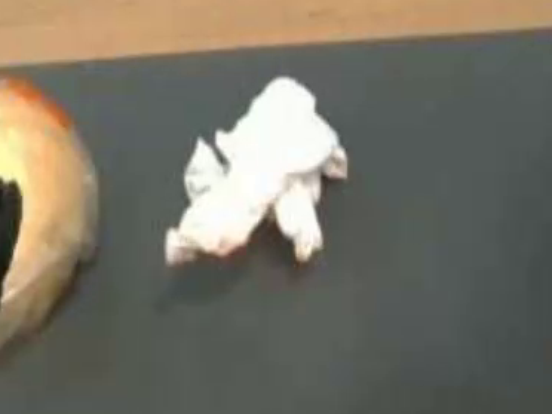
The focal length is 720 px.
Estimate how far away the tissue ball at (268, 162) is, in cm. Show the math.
Real size: about 6.1 cm
Edge pixels: (244, 246), (292, 79)
Size in the image = sqrt((292 - 244)^2 + (246 - 79)^2) = 174 px
Depth = focal length * real size / size in the image = 720 * 6.1 / 174 = 25.2 cm
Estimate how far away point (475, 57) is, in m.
0.33
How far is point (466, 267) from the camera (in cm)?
25.6
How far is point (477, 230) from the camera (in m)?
0.27
